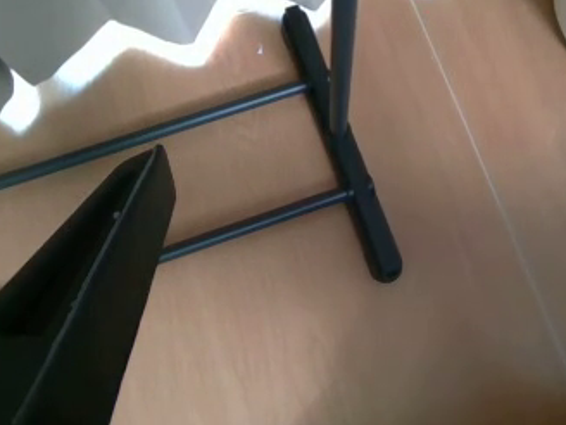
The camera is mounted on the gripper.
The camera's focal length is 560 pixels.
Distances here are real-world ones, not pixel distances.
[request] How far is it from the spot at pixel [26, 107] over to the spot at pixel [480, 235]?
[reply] ~63.0 centimeters
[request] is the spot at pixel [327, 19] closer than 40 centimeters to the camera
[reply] No
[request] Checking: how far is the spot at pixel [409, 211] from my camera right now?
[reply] Its depth is about 72.7 centimeters.
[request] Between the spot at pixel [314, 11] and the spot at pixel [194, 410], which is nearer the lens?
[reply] The spot at pixel [194, 410] is closer to the camera.
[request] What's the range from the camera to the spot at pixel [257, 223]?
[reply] It's about 72.2 centimeters away.
